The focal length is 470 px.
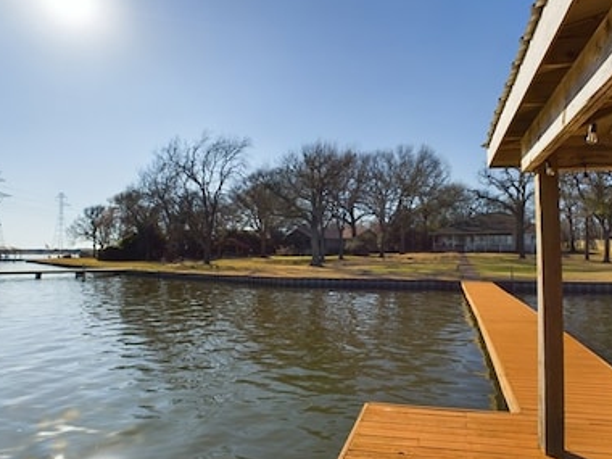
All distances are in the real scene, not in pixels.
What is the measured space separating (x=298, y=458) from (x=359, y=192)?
31610 mm

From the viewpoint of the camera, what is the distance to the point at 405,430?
390 cm

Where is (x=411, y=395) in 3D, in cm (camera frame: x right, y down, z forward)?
(142, 223, 607)

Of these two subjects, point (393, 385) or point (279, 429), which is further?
point (393, 385)

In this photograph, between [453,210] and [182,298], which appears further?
[453,210]

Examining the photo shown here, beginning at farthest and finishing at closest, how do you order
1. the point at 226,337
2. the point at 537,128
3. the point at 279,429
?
the point at 226,337, the point at 279,429, the point at 537,128

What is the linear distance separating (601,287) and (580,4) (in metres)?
18.1

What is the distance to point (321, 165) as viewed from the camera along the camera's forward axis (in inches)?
1222

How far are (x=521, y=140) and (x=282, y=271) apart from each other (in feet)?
76.1

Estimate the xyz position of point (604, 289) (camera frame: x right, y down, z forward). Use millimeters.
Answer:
(11225, 2232, 16431)

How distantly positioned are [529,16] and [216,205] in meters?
35.5

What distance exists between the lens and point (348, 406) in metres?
5.86

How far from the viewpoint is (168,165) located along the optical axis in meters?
37.7

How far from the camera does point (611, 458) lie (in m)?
3.13

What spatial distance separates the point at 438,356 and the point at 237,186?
104 feet

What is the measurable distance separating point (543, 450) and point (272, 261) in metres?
33.4

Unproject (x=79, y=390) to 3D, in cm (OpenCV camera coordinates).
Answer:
(-319, 233, 704)

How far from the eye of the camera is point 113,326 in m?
12.6

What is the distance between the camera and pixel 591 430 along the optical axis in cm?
368

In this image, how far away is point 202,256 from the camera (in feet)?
133

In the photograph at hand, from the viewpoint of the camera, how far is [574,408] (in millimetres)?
4287

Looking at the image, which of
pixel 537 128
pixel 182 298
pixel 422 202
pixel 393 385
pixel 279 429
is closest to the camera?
pixel 537 128

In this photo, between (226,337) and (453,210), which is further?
(453,210)
